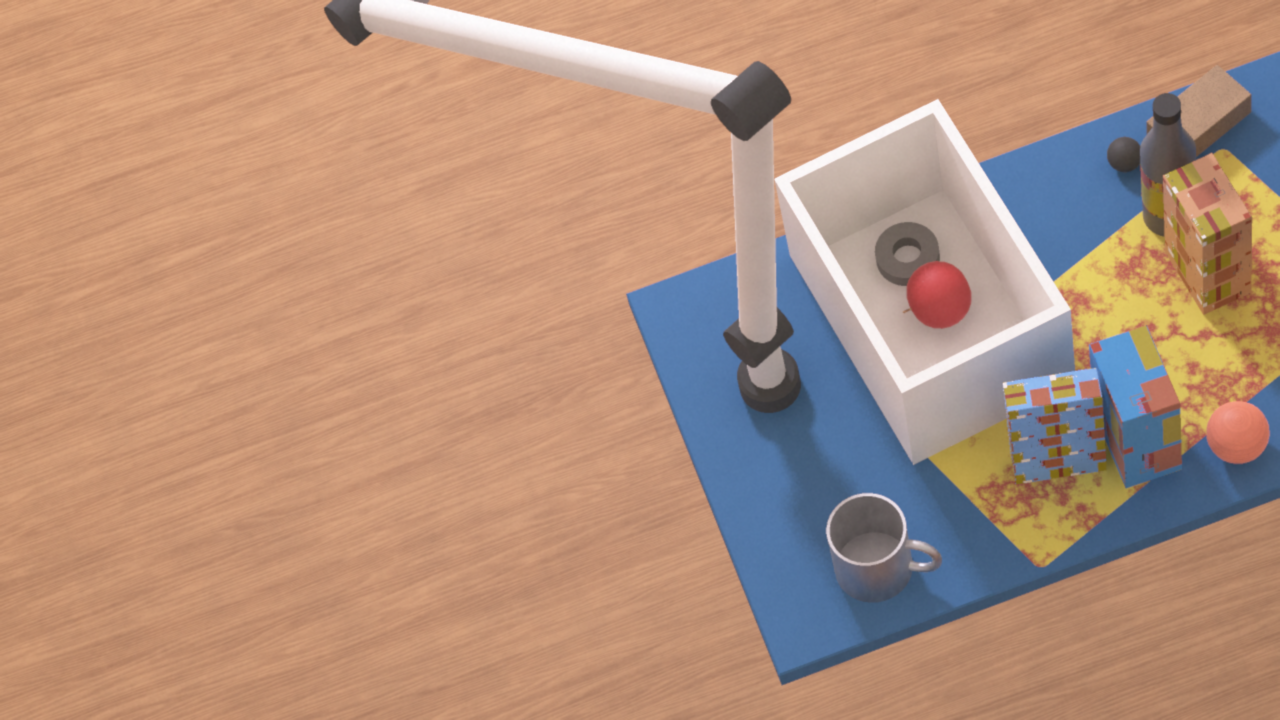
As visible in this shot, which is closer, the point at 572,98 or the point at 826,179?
the point at 826,179

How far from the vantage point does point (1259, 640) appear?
4.943 meters

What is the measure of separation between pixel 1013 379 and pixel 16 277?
1.847 meters

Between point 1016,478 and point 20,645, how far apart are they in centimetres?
163.1

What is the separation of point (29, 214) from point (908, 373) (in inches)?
68.20

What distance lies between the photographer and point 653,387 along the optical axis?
17.166ft

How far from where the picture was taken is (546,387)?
5254 millimetres

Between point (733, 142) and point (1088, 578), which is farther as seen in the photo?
point (1088, 578)

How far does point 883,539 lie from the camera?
13.598 ft

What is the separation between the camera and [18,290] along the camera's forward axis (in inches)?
214.20

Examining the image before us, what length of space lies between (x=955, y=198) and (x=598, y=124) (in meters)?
1.227

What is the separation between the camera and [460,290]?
534.4cm

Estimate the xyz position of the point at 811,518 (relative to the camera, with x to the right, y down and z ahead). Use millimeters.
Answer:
(185, 171, 4172)

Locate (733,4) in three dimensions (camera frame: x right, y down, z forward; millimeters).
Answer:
(133, -507, 5504)

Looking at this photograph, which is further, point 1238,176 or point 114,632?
point 114,632

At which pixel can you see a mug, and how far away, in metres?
(874, 548), 4.141 metres

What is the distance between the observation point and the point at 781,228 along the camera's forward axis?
5322mm

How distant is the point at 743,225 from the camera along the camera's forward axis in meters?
3.843
